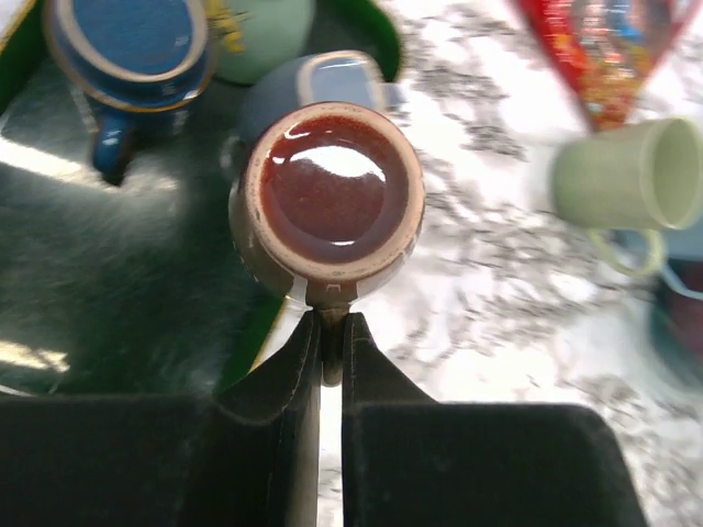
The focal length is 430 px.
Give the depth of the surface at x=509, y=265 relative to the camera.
0.377 m
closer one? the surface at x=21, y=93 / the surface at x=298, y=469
the surface at x=298, y=469
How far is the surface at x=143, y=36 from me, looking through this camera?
0.166 m
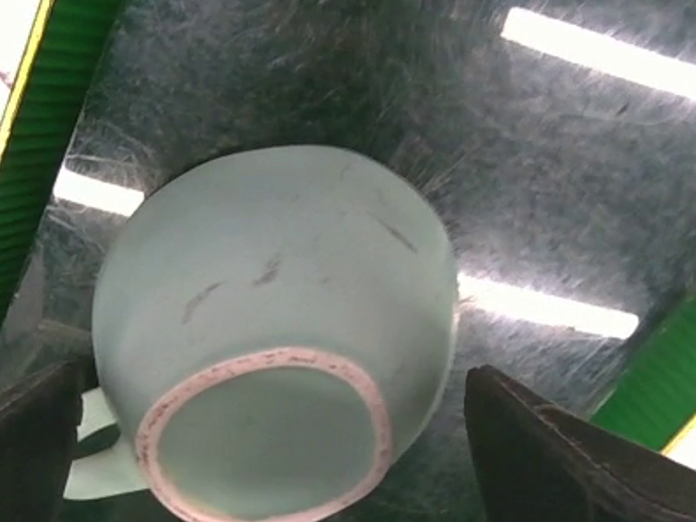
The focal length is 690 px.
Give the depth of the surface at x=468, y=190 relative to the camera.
0.175 m
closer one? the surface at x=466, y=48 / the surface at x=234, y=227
the surface at x=234, y=227
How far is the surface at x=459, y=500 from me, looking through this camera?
0.214 m
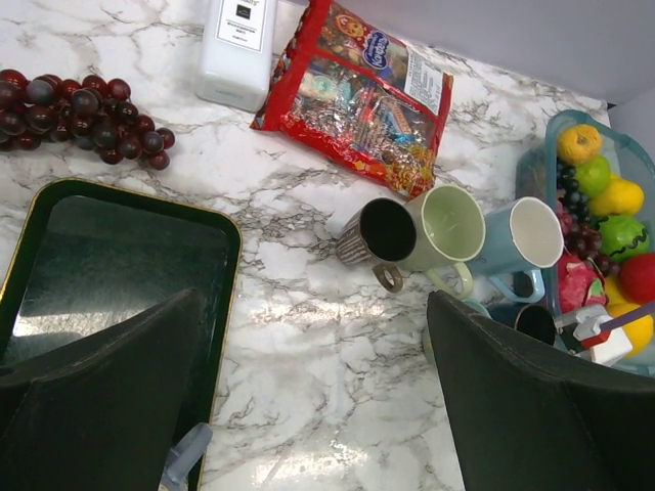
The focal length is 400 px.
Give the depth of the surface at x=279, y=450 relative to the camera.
0.396 m
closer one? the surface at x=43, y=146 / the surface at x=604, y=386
the surface at x=604, y=386
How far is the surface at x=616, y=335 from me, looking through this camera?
0.336 m
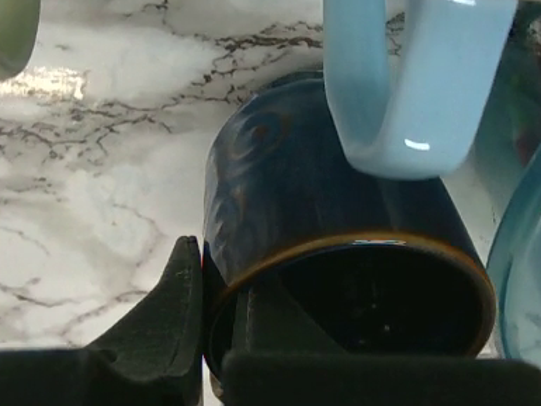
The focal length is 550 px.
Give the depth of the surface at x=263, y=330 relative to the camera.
0.087 m
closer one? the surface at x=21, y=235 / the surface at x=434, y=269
the surface at x=434, y=269
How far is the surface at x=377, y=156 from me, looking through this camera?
0.090 m
